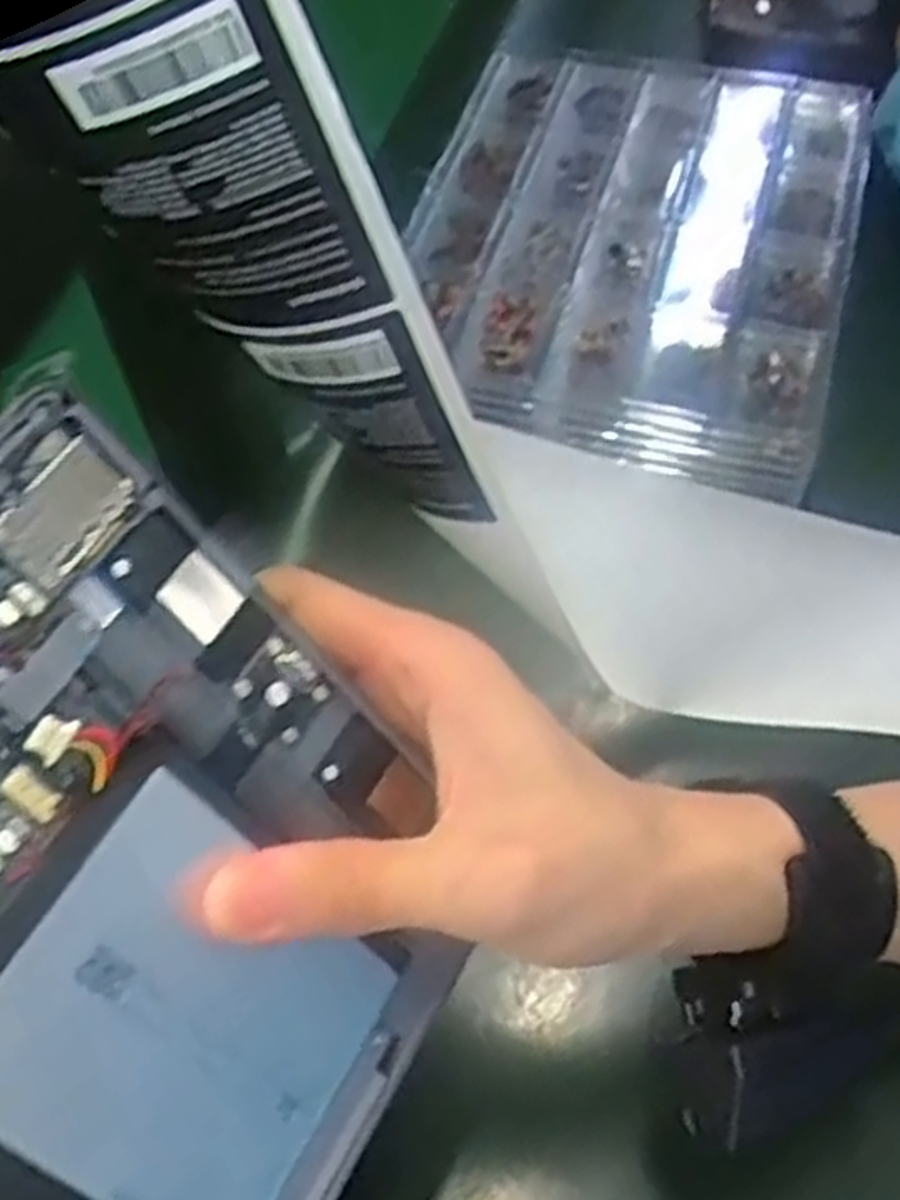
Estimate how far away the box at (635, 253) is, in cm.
56.1
